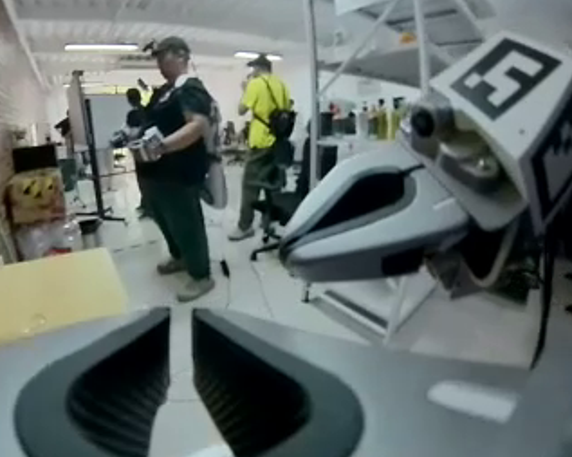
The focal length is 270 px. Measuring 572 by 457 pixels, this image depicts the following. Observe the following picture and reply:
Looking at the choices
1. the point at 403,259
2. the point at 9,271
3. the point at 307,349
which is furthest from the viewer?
the point at 9,271

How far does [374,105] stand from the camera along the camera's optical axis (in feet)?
4.298

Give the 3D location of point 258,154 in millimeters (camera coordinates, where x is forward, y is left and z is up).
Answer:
(2395, 220, 654)

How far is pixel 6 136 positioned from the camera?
4.346 feet

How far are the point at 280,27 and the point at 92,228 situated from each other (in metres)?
4.258

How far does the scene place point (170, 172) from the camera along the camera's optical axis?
141.1 centimetres

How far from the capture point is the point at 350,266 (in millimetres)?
160

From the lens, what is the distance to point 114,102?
7.559 feet

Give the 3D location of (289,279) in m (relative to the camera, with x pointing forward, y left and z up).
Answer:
(2.071, -0.032, -0.365)

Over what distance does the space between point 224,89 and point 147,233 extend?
298.7cm

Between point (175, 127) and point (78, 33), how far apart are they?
350.3cm

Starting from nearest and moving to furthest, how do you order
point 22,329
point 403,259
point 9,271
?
point 403,259
point 22,329
point 9,271

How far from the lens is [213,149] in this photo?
5.339ft

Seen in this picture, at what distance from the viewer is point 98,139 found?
2.280m

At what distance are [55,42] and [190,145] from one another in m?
3.814

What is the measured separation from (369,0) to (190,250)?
5.450 feet

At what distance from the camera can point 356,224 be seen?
0.544 feet

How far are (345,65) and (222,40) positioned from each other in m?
3.665

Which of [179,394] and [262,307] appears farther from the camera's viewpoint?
[262,307]

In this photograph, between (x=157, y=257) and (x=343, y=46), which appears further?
(x=157, y=257)

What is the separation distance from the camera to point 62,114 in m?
3.219

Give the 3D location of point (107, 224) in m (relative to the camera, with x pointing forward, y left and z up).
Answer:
(2.615, 1.960, -0.021)
